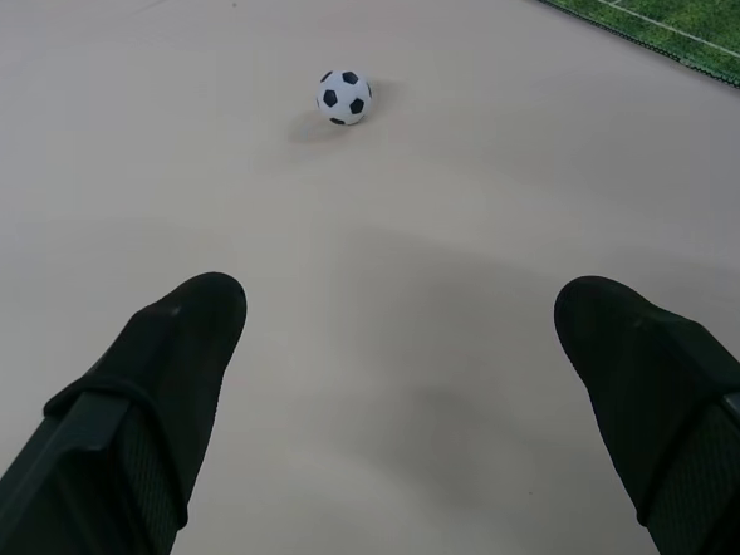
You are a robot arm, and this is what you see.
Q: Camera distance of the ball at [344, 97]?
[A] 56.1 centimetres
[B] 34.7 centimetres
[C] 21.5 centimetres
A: C
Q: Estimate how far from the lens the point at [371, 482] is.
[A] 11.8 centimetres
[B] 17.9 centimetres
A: A
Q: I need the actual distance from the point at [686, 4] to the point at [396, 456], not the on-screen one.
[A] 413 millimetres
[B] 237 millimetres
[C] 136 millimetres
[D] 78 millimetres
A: B
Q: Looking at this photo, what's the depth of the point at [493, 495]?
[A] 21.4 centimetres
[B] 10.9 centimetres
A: B
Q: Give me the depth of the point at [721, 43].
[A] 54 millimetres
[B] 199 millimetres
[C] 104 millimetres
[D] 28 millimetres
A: B
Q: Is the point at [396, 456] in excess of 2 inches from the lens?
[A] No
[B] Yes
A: B
